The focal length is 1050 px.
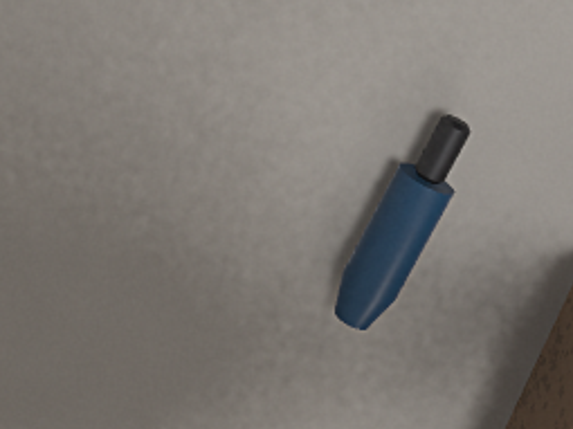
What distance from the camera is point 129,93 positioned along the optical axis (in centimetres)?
17.6

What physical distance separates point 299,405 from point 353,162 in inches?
1.88

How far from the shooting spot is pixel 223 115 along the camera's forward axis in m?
0.18

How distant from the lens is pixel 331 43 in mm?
171

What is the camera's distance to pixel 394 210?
0.558 ft

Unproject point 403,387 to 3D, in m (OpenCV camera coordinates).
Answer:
(0.021, 0.032, 0.192)

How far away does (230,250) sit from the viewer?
0.606ft

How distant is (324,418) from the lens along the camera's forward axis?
195 millimetres

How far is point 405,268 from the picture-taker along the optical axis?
17.4 cm

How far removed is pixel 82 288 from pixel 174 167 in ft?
0.09

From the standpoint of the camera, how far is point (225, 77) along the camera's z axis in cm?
17.4

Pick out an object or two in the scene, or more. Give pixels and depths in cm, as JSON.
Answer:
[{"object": "plug", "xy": [401, 227], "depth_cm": 17.0}]

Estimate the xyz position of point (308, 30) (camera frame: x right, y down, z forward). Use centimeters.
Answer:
(0.4, -3.0, 17.1)
